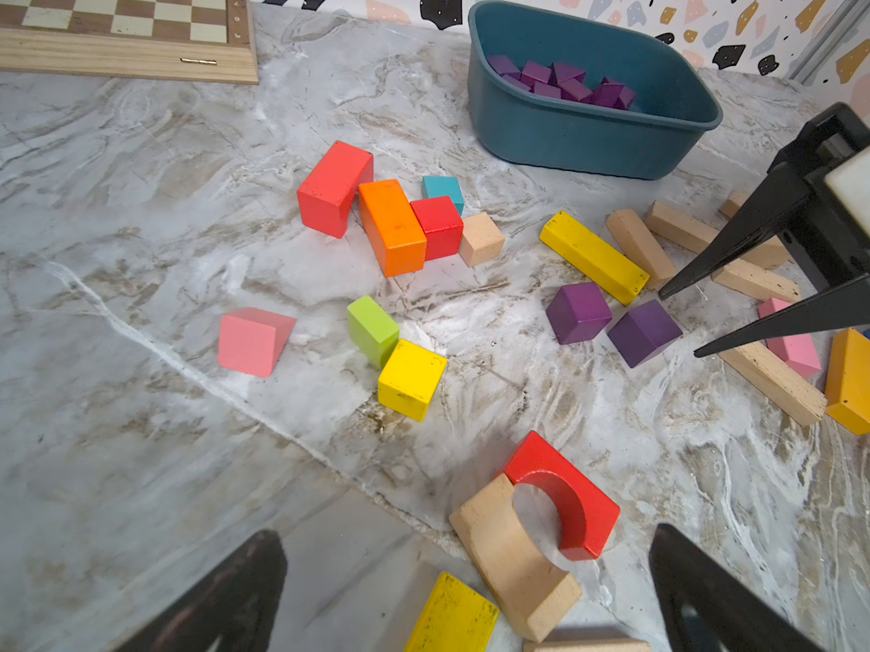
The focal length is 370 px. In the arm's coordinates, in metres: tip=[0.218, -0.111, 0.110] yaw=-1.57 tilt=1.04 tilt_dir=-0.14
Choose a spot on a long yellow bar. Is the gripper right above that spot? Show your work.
Long yellow bar: pixel (566, 236)
Where the gripper would land: (421, 563)
Error right in the picture ~ 0.102 m
Error up in the picture ~ 0.215 m
Picture right, in the arm's axes = (cos(yaw), sin(yaw)) = (cos(-1.57), sin(-1.57)) = (0.001, -1.000)
Picture up, in the arm's axes = (-sin(yaw), cos(yaw)) = (1.000, 0.001)
Move = error right * picture right + error up * picture up = 0.102 * (0.001, -1.000) + 0.215 * (1.000, 0.001) = (0.215, -0.102) m
New position = tip + move = (0.218, -0.111) + (0.215, -0.102) = (0.433, -0.213) m
Distance to move = sqrt(0.215**2 + (-0.102)**2) = 0.238 m
Lined up (within 0.02 m)? 0.238 >= 0.02, so no
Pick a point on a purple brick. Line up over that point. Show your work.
Purple brick: pixel (577, 313)
Where the gripper would land: (421, 563)
Error right in the picture ~ 0.090 m
Error up in the picture ~ 0.131 m
Picture right, in the arm's axes = (cos(yaw), sin(yaw)) = (cos(-1.57), sin(-1.57)) = (0.001, -1.000)
Picture up, in the arm's axes = (-sin(yaw), cos(yaw)) = (1.000, 0.001)
Move = error right * picture right + error up * picture up = 0.090 * (0.001, -1.000) + 0.131 * (1.000, 0.001) = (0.131, -0.090) m
New position = tip + move = (0.218, -0.111) + (0.131, -0.090) = (0.349, -0.201) m
Distance to move = sqrt(0.131**2 + (-0.090)**2) = 0.159 m
Lined up already (within 0.02 m)? 0.159 >= 0.02, so no
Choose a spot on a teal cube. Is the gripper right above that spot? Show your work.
Teal cube: pixel (439, 186)
Where the gripper would land: (421, 563)
Error right in the picture ~ -0.003 m
Error up in the picture ~ 0.245 m
Picture right, in the arm's axes = (cos(yaw), sin(yaw)) = (cos(-1.57), sin(-1.57)) = (0.001, -1.000)
Picture up, in the arm's axes = (-sin(yaw), cos(yaw)) = (1.000, 0.001)
Move = error right * picture right + error up * picture up = -0.003 * (0.001, -1.000) + 0.245 * (1.000, 0.001) = (0.245, 0.003) m
New position = tip + move = (0.218, -0.111) + (0.245, 0.003) = (0.463, -0.108) m
Distance to move = sqrt(0.245**2 + 0.003**2) = 0.245 m
Lined up (within 0.02 m)? 0.245 >= 0.02, so no
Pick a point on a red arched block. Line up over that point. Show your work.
Red arched block: pixel (588, 512)
Where the gripper would land: (421, 563)
Error right in the picture ~ 0.078 m
Error up in the picture ~ 0.019 m
Picture right, in the arm's axes = (cos(yaw), sin(yaw)) = (cos(-1.57), sin(-1.57)) = (0.001, -1.000)
Picture up, in the arm's axes = (-sin(yaw), cos(yaw)) = (1.000, 0.001)
Move = error right * picture right + error up * picture up = 0.078 * (0.001, -1.000) + 0.019 * (1.000, 0.001) = (0.019, -0.078) m
New position = tip + move = (0.218, -0.111) + (0.019, -0.078) = (0.237, -0.189) m
Distance to move = sqrt(0.019**2 + (-0.078)**2) = 0.080 m
Lined up already (within 0.02 m)? 0.080 >= 0.02, so no
